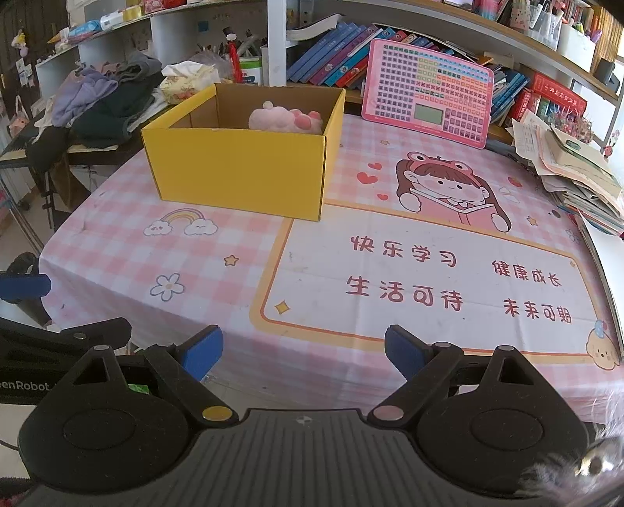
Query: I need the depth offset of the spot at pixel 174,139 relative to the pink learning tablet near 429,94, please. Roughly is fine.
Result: -24 centimetres
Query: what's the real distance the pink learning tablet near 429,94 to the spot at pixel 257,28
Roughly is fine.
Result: 61 centimetres
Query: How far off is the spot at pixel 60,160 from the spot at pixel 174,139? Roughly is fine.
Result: 53 centimetres
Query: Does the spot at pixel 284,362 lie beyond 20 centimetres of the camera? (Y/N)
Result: Y
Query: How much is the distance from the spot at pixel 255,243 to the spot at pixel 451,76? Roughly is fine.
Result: 61 centimetres
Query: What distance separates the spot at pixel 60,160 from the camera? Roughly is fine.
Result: 53 centimetres
